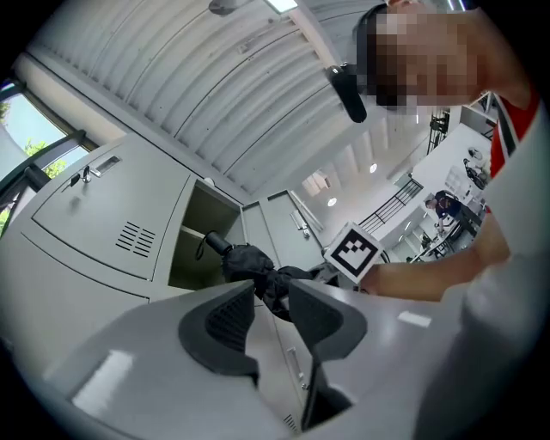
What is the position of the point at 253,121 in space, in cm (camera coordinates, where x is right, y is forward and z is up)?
(-22.4, 123.7, 108.3)

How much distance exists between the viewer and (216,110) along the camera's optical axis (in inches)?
40.45

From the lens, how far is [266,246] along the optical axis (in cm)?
46.5

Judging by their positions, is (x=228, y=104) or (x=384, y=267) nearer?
(x=384, y=267)

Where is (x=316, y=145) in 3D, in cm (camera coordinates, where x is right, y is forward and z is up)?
(55.5, 151.4, 95.4)

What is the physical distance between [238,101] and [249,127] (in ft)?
1.004

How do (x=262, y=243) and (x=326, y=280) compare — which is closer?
(x=326, y=280)

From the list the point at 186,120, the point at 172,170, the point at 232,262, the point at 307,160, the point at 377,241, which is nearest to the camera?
the point at 377,241

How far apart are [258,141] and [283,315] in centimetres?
164.6

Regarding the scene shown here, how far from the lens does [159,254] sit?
0.206m

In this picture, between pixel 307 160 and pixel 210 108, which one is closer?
pixel 210 108

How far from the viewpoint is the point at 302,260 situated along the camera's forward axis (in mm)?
395

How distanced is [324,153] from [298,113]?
1.938 feet

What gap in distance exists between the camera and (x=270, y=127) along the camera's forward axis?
133.0 centimetres

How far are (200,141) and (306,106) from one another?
4.218ft

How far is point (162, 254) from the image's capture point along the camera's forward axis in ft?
0.697

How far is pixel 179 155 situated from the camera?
1.052 metres

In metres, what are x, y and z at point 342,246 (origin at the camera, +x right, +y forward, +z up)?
(0.096, 0.168, -0.039)

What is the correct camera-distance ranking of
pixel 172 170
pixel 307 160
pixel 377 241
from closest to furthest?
pixel 377 241 < pixel 172 170 < pixel 307 160

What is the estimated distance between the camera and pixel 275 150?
60.74 inches

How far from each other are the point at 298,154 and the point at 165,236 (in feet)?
5.857

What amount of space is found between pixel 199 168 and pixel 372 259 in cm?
153.3

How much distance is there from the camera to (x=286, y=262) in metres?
0.402
